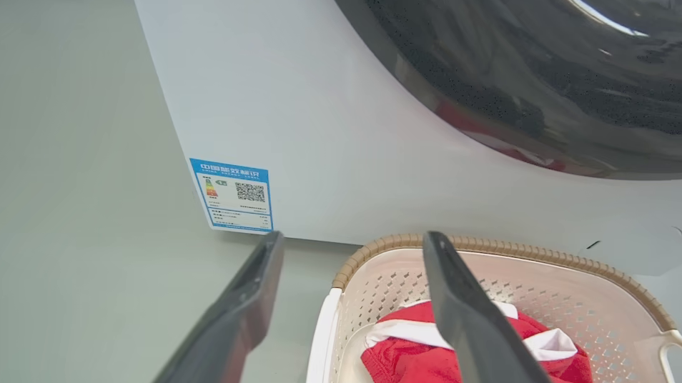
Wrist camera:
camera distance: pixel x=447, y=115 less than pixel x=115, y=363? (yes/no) Yes
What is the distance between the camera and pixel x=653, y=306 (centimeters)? 24.7 centimeters
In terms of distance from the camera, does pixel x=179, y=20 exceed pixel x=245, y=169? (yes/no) No
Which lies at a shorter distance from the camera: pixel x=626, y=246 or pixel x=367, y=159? Pixel x=367, y=159
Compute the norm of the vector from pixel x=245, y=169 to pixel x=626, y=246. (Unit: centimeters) 39.7 centimeters
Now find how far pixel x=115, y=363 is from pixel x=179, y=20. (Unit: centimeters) 31.8 centimeters
